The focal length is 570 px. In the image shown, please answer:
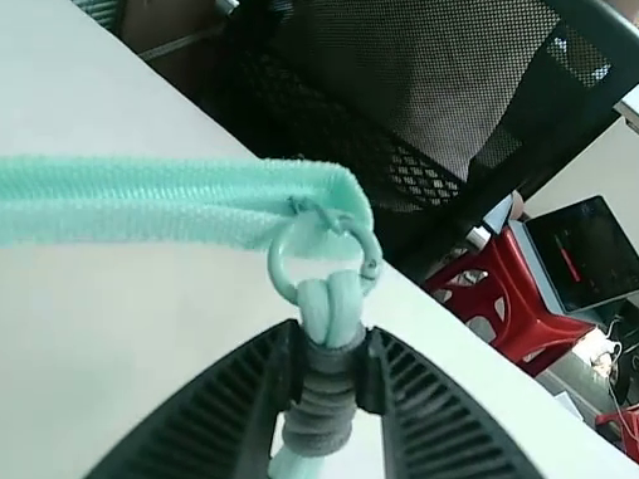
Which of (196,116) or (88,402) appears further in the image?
(196,116)

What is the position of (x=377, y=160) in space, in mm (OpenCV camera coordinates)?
(72, -98, 697)

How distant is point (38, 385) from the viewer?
11.32 inches

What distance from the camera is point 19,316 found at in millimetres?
303

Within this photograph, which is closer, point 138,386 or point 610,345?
point 138,386

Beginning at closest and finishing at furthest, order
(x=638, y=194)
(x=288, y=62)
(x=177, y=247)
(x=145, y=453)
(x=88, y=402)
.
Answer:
1. (x=145, y=453)
2. (x=88, y=402)
3. (x=177, y=247)
4. (x=288, y=62)
5. (x=638, y=194)

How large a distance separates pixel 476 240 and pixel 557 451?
0.334 meters

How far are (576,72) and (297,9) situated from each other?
35.3 cm

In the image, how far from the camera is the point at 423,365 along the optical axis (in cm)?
11.5

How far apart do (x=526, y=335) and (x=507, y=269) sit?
135 millimetres

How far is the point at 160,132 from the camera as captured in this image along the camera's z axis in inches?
16.94

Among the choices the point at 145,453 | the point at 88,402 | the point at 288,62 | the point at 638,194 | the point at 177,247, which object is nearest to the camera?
the point at 145,453

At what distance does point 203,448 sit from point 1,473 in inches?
8.62

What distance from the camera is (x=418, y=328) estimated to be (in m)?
0.443

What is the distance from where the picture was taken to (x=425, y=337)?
0.441 meters

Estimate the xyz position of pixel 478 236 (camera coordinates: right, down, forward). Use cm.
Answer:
(20.6, -0.3, 72.5)

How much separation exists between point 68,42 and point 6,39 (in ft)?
0.140

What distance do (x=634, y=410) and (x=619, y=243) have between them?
72.1 centimetres

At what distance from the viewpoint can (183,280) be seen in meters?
0.365

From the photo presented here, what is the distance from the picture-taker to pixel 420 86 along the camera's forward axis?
66.6 cm

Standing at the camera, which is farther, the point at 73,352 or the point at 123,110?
the point at 123,110

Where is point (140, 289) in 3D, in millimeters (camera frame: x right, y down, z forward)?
(-107, 30, 346)

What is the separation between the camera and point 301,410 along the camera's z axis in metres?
0.138
